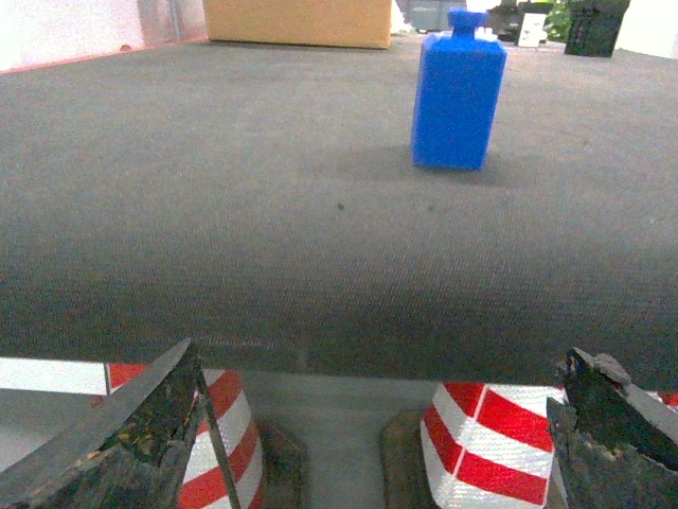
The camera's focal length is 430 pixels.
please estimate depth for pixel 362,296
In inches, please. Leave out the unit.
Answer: 7.6
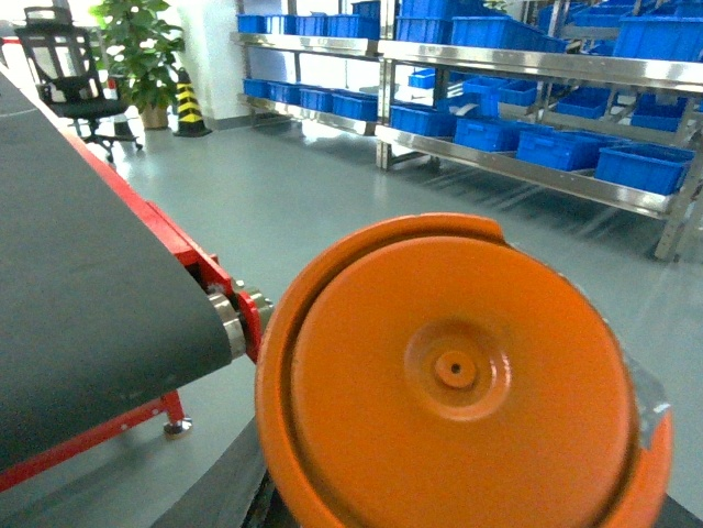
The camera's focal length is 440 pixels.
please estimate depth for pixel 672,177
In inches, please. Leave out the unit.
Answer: 82.7
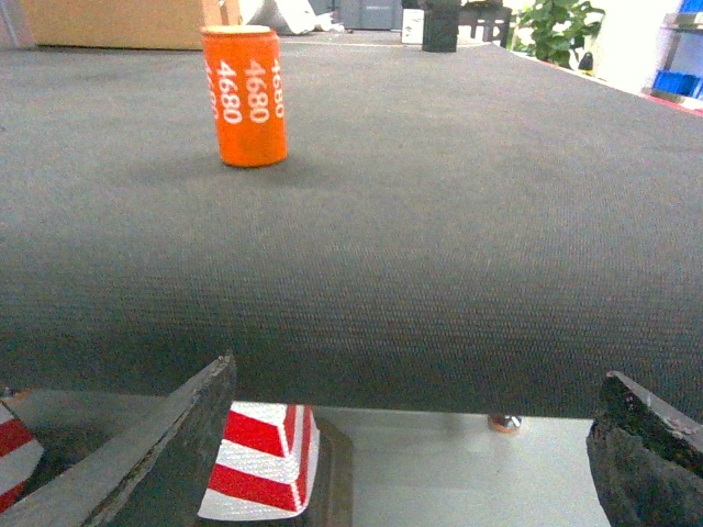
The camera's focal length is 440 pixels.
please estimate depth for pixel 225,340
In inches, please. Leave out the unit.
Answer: 7.6
